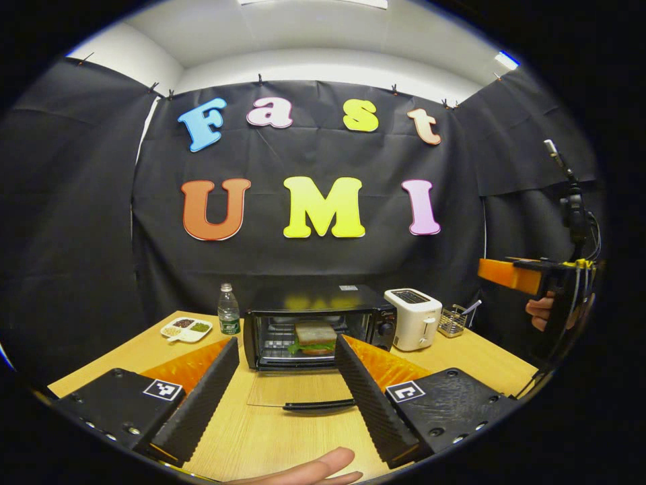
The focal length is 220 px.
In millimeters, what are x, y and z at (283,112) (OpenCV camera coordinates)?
(-162, -709, 845)

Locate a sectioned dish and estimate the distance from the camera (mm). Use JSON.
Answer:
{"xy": [186, 329], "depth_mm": 501}

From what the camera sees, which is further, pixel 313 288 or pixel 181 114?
pixel 181 114

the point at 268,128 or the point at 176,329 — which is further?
the point at 268,128

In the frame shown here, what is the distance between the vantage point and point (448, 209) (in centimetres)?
88.5

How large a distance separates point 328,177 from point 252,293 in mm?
629

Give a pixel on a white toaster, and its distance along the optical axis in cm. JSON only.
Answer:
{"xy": [414, 318], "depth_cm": 47.3}

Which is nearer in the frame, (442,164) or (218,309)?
(218,309)

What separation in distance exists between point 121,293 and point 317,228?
0.89m

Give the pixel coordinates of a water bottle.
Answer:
[228,310]

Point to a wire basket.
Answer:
(453, 321)

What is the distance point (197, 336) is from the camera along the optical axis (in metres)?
0.48

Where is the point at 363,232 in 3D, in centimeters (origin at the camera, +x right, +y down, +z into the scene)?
(17.0, -5.0, 89.4)

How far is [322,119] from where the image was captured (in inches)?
34.35

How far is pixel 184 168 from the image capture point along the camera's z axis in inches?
29.45

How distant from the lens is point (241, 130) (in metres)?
0.81

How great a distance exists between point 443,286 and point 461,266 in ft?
0.47

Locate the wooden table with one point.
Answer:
(295, 431)

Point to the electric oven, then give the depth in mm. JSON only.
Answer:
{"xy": [316, 327], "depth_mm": 499}

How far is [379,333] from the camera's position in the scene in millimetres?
407

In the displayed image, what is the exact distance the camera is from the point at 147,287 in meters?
0.69

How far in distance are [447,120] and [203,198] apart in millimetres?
1326

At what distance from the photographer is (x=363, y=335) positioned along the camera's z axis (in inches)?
17.49
